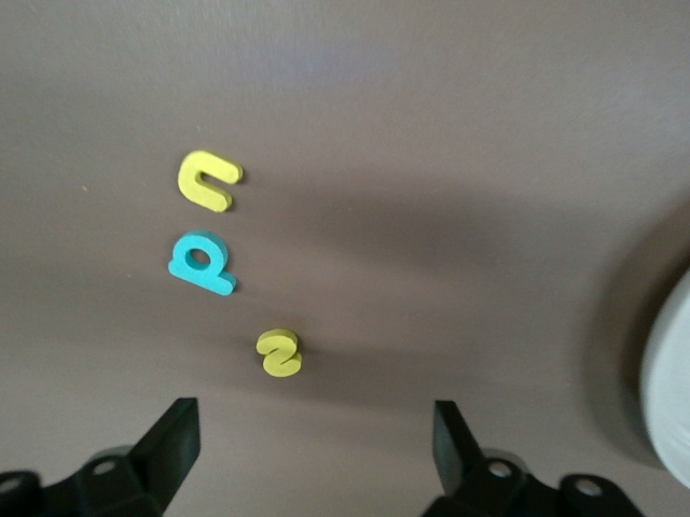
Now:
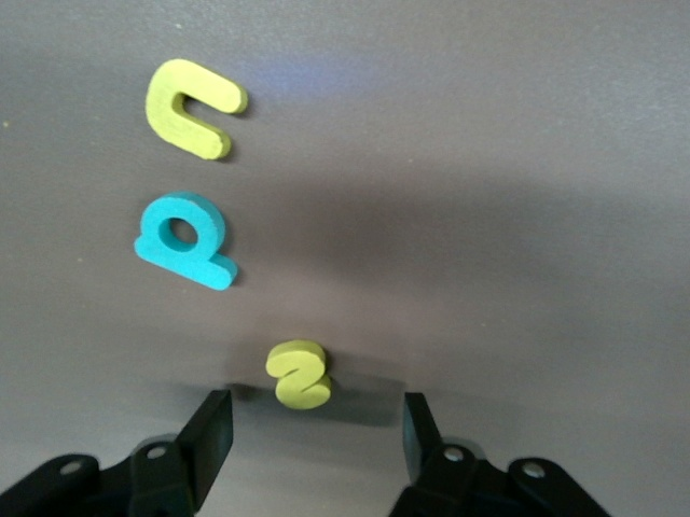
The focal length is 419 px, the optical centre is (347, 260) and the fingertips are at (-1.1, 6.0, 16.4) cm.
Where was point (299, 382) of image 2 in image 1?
[279, 358]
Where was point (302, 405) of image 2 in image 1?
[281, 373]
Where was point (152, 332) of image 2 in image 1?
[177, 323]
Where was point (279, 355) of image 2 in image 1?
[265, 339]
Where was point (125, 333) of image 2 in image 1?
[158, 324]
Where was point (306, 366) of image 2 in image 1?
[284, 347]
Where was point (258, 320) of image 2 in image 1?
[250, 315]
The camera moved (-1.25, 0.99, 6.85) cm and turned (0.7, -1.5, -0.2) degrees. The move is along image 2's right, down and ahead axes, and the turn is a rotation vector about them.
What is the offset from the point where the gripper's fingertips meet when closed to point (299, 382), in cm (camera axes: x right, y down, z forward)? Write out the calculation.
Match in image 1: (279, 358)
Lens distortion: small
Without the rotation = (279, 358) rotated by (-0.7, 1.5, 0.2) degrees = (290, 363)
Shift in y = 363 − 382 = -19 px
Pixels from centre = 363 − 260 = 103 px
Depth = (focal length × move down − pixels from centre × move ahead) / shift = (419 × 0.99 − 103 × 6.85) / (-19) = (414.81 − 705.55) / (-19) = -290.74 / (-19) = 15.3 cm
Right of the camera = (x − centre x) × depth / focal length = (299 − 347) × 15.3 / 419 = -1.8 cm
Down from the camera = (y − centre y) × depth / focal length = (382 − 260) × 15.3 / 419 = 4.5 cm
Offset = (right, down, depth) − fingertips = (-1.8, 4.5, 15.3) − (-1.1, 6.0, 16.4) = (-0.7, -1.5, -1.1) cm
Between the fingers? maybe
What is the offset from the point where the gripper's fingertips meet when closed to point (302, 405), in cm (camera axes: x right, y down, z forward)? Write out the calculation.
Match in image 1: (281, 373)
Lens distortion: small
Without the rotation = (281, 373) rotated by (-0.7, 1.5, 0.2) degrees = (292, 378)
Shift in y = 378 − 405 = -27 px
Pixels from centre = 378 − 260 = 118 px
Depth = (focal length × move down − pixels from centre × move ahead) / shift = (419 × 0.99 − 118 × 6.85) / (-27) = (414.81 − 808.3) / (-27) = -393.49 / (-27) = 14.6 cm
Right of the camera = (x − centre x) × depth / focal length = (302 − 347) × 14.6 / 419 = -1.6 cm
Down from the camera = (y − centre y) × depth / focal length = (405 − 260) × 14.6 / 419 = 5.1 cm
Offset = (right, down, depth) − fingertips = (-1.6, 5.1, 14.6) − (-1.1, 6.0, 16.4) = (-0.5, -0.9, -1.8) cm
Between the fingers? maybe
